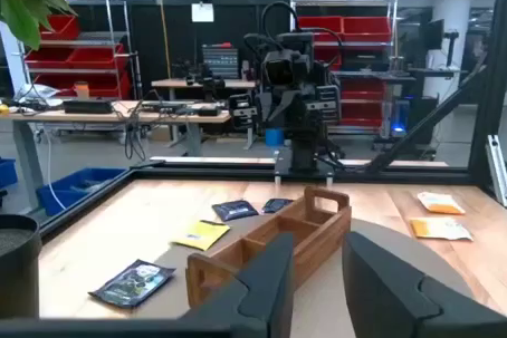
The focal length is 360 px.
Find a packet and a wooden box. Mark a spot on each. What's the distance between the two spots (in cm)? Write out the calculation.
Packet: at (438, 202), depth ≈ 65.3 cm
Wooden box: at (319, 227), depth ≈ 45.2 cm
Offset in the image plane ≈ 23.4 cm
Depth offset = 65.3 - 45.2 = 20.1 cm
Total distance = sqrt(offset in the image plane^2 + depth offset^2) = sqrt(23.4^2 + 20.1^2) = 30.8 cm
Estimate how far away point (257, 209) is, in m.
0.629
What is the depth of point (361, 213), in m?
0.610
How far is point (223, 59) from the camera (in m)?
4.095
